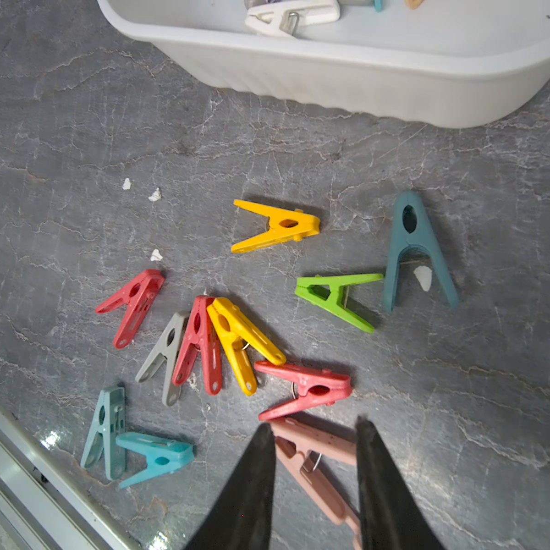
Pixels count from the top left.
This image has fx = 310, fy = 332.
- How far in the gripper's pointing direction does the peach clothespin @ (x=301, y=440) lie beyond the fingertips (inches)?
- 1.7 inches
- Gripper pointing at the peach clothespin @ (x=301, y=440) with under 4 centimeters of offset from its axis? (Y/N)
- N
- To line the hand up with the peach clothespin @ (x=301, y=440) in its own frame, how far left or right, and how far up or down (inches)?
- left by 0.2 inches / down by 2.3 inches
